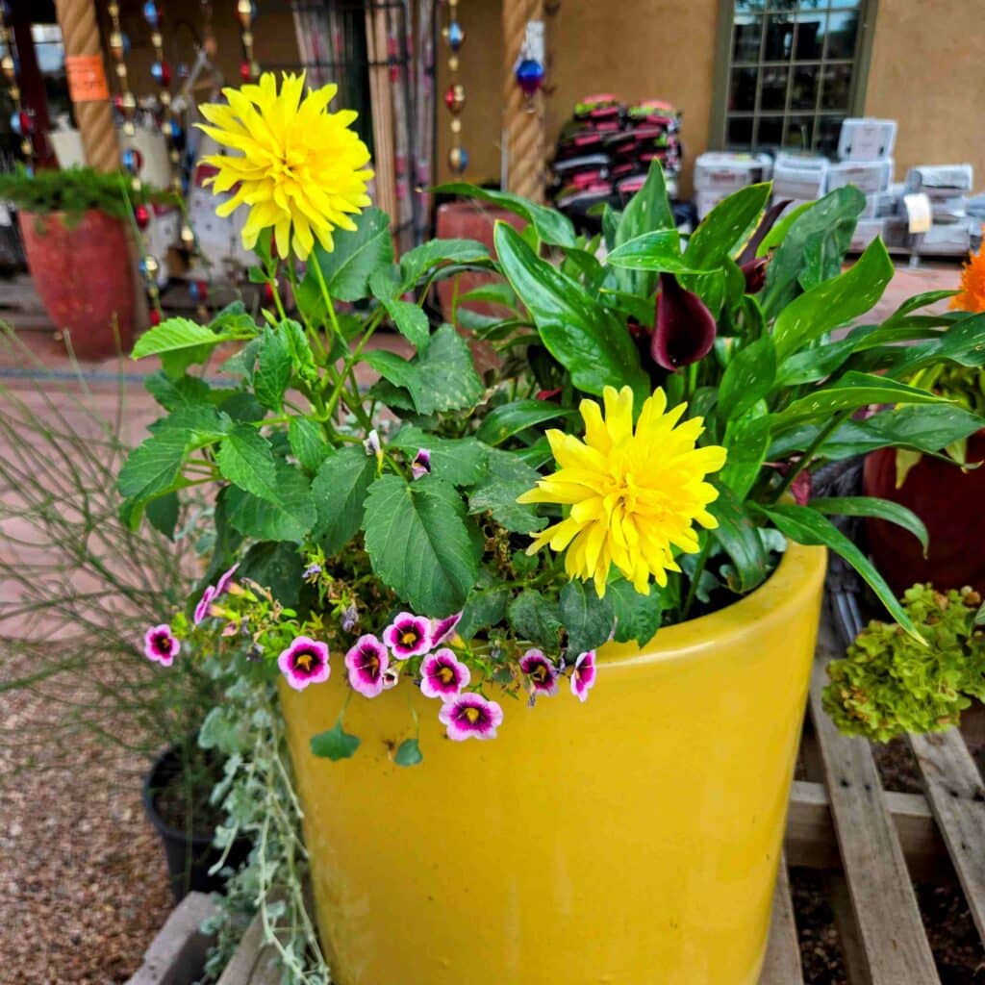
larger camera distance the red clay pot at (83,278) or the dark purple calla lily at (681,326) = red clay pot
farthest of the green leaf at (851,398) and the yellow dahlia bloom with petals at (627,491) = green leaf
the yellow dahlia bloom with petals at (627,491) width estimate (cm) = 12.5
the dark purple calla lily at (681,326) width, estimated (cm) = 5.0
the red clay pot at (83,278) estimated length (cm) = 43.2
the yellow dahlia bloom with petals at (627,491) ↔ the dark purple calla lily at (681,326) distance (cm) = 23.9
